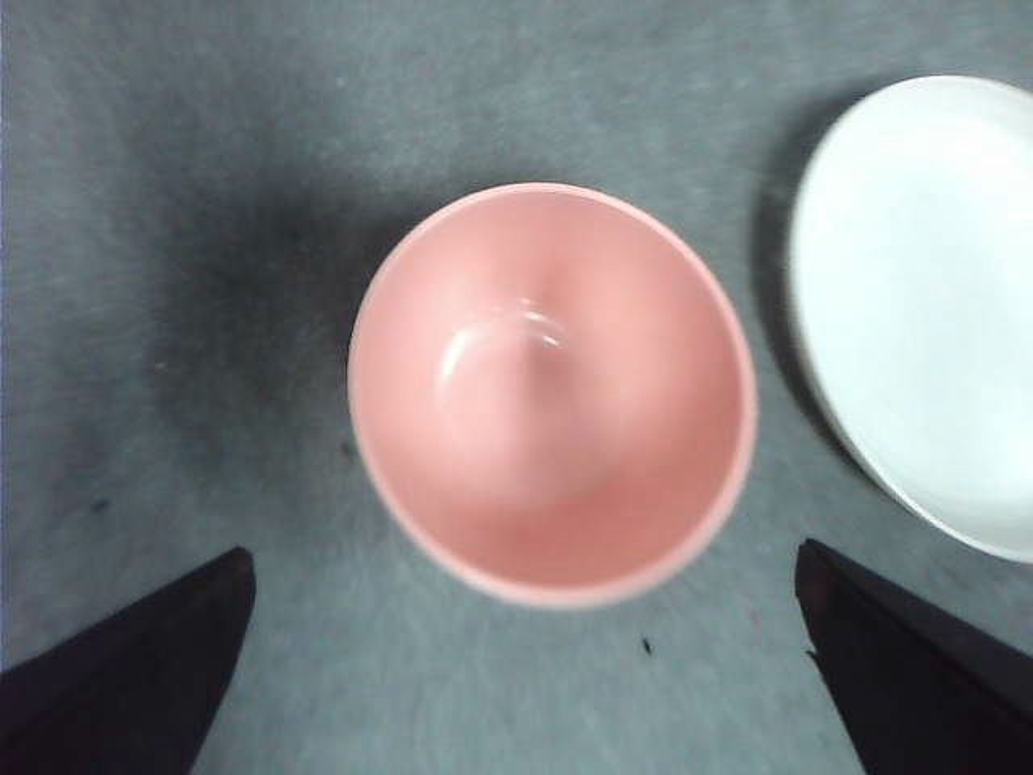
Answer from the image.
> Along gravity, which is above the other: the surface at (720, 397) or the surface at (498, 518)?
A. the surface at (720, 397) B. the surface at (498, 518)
A
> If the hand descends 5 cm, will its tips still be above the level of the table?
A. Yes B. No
A
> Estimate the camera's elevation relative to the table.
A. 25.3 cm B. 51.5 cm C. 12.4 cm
A
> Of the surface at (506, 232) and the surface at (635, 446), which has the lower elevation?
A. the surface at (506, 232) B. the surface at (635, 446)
B
